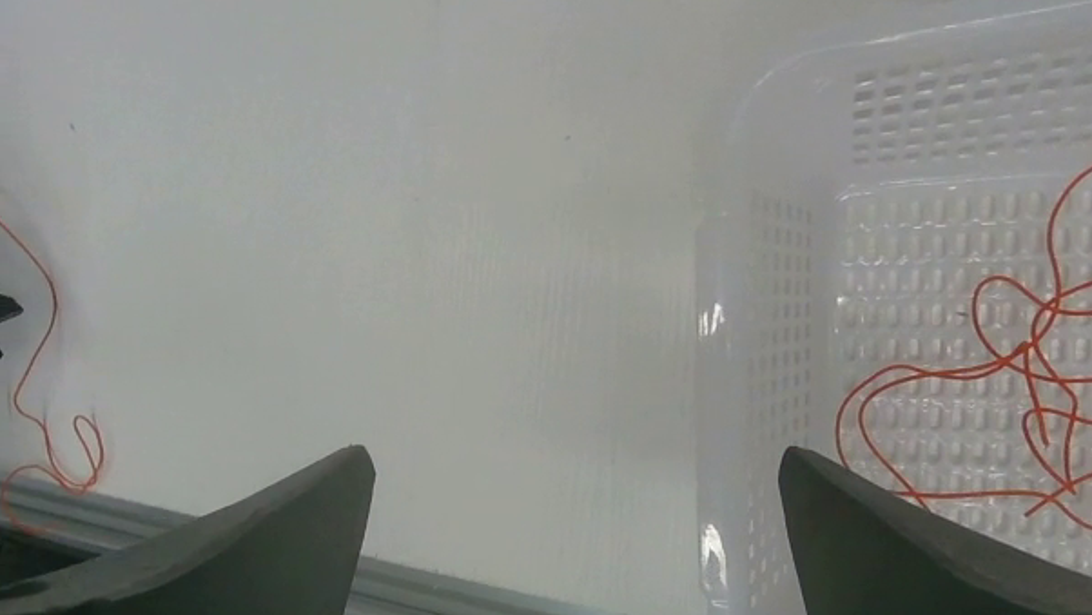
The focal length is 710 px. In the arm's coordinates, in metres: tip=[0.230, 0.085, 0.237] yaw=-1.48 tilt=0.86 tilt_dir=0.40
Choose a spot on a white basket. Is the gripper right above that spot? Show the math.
White basket: at (904, 156)
Going straight down, the gripper lands at: (724, 385)
Error right in the picture: about 0.080 m
Error up in the picture: about 0.102 m
Picture right, in the arm's axes = (cos(yaw), sin(yaw)) = (cos(-1.48), sin(-1.48)) = (0.091, -0.996)
Picture up, in the arm's axes = (-sin(yaw), cos(yaw)) = (0.996, 0.091)
Move = error right * picture right + error up * picture up = 0.080 * (0.091, -0.996) + 0.102 * (0.996, 0.091) = (0.109, -0.070) m
Goal = tip + move = (0.230, 0.085) + (0.109, -0.070) = (0.339, 0.015) m
Distance to move = sqrt(0.109^2 + (-0.070)^2) = 0.130 m
Lined up (within 0.02 m)? 0.130 >= 0.02, so no
